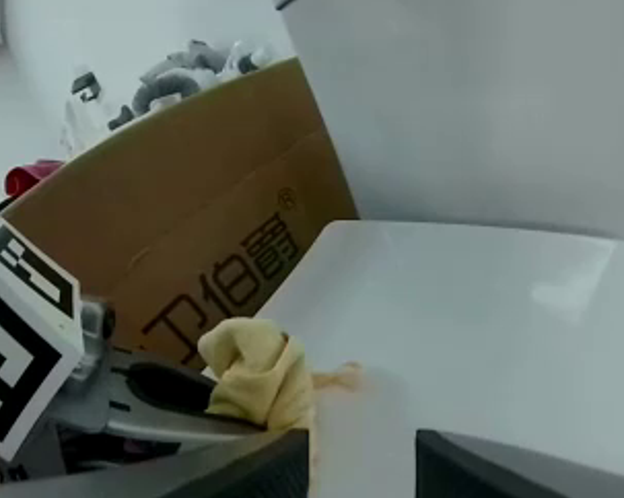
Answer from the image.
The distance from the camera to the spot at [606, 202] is 0.204 metres.
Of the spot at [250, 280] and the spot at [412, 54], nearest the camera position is the spot at [412, 54].
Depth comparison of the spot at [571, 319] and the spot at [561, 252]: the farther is the spot at [561, 252].
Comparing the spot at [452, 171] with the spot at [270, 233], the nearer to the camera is the spot at [452, 171].
